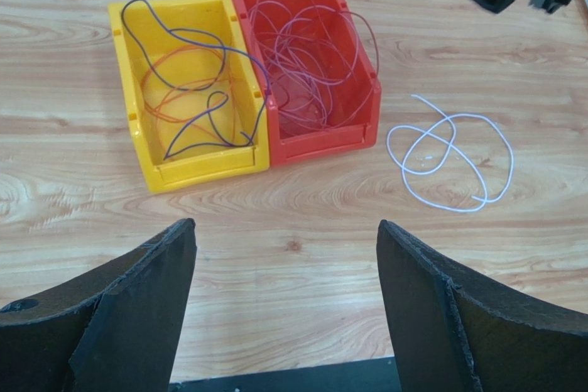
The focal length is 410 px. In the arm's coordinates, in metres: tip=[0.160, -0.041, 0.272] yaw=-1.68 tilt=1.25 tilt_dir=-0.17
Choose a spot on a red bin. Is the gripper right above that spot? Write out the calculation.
Red bin: pixel (324, 139)
Spot straight below the gripper: (239, 296)
Gap right in the picture ≈ 0.076 m
Gap up in the picture ≈ 0.156 m
Picture right, in the arm's axes = (cos(yaw), sin(yaw)) = (cos(-1.68), sin(-1.68)) = (-0.109, -0.994)
Picture up, in the arm's axes = (-sin(yaw), cos(yaw)) = (0.994, -0.109)
Move = gap right · picture right + gap up · picture up = 0.076 · (-0.109, -0.994) + 0.156 · (0.994, -0.109) = (0.147, -0.093) m
Target = tip + move = (0.160, -0.041) + (0.147, -0.093) = (0.307, -0.134) m
Length of the move = √(0.147² + (-0.093)²) = 0.174 m
Lined up (within 0.02 m)? 0.174 ≥ 0.02, so no
